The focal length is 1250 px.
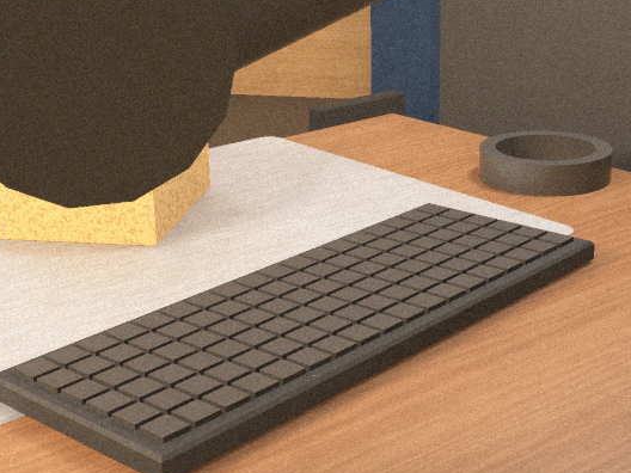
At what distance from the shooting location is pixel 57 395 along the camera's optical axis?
59.1 cm

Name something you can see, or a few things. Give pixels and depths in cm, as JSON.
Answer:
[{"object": "keyboard", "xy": [281, 337], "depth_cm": 64.3}]

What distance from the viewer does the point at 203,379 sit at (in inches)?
23.55

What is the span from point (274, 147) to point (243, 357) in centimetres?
46.3

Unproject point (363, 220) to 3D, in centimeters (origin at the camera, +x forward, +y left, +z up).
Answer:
(87.3, -3.4, 1.1)

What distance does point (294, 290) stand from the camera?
0.708 meters

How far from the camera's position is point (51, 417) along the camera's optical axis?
1.915 feet

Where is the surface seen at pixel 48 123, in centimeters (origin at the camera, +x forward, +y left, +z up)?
(34.0, 7.3, 3.1)

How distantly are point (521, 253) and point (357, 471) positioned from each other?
0.248m

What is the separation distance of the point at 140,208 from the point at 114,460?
288 mm

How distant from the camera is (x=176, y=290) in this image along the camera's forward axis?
0.754m

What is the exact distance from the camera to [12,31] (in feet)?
1.081

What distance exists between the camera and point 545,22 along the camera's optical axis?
109.8 centimetres

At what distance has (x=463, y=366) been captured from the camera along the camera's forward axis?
647mm
